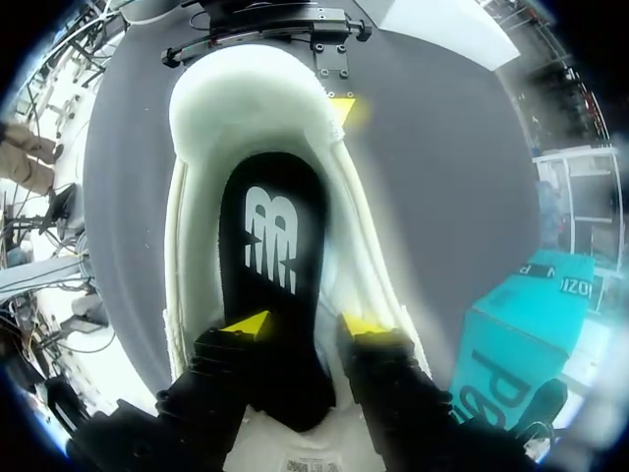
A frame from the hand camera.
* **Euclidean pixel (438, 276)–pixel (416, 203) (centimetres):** 7.6
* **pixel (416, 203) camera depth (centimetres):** 16.2
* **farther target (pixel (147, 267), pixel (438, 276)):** pixel (438, 276)
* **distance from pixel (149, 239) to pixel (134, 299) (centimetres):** 6.4
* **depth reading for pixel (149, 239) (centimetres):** 13.7
